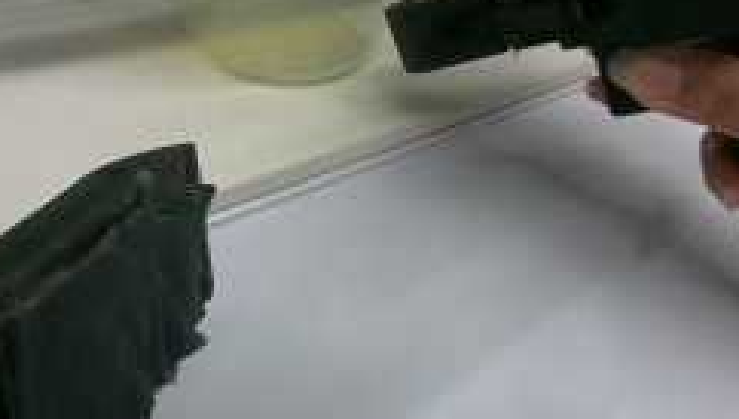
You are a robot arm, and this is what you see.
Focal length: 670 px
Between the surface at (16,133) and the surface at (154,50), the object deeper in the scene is the surface at (154,50).
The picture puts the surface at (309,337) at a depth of 0.193 meters.
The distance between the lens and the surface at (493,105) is 0.277 meters.
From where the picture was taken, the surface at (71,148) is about 0.209 meters away.
